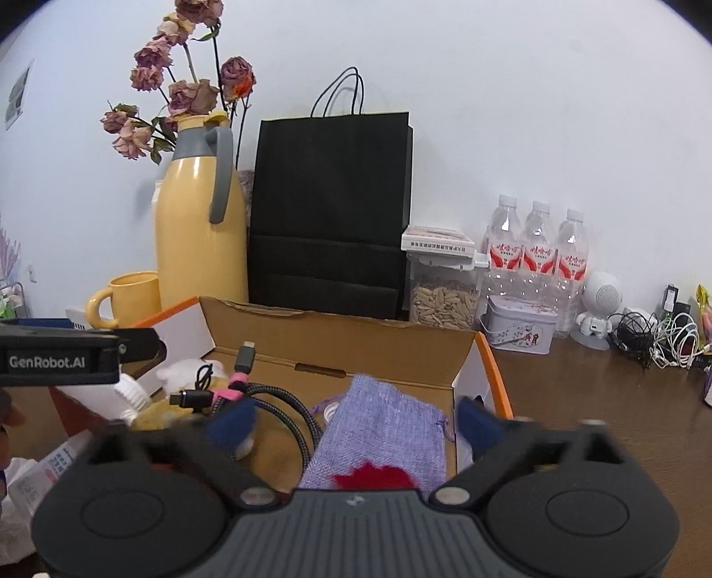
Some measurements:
Query: Estimate depth: the point at (439,53).
(A) 10 centimetres
(B) 44 centimetres
(C) 21 centimetres
Result: B
Query: Find the depth of the point at (338,68).
(A) 29 centimetres
(B) 49 centimetres
Result: B
Query: How far away from the viewer does the lilac woven pouch at (387,427) sit?
(A) 36 centimetres
(B) 17 centimetres
(C) 25 centimetres
(D) 54 centimetres
Result: C
Query: For this image, determine the depth of the point at (393,305).
(A) 27 centimetres
(B) 15 centimetres
(C) 87 centimetres
(D) 49 centimetres
Result: D
Query: What's the distance from my viewpoint to the point at (308,154)?
(A) 22 centimetres
(B) 46 centimetres
Result: B
Query: Quick one: depth of the point at (260,465)?
(A) 13 centimetres
(B) 39 centimetres
(C) 23 centimetres
(D) 8 centimetres
Result: C
Query: Estimate how far from the lens the point at (135,372) is.
(A) 17 centimetres
(B) 26 centimetres
(C) 11 centimetres
Result: B
Query: Estimate the camera's range to the point at (299,208).
(A) 49 centimetres
(B) 75 centimetres
(C) 32 centimetres
(D) 21 centimetres
Result: A
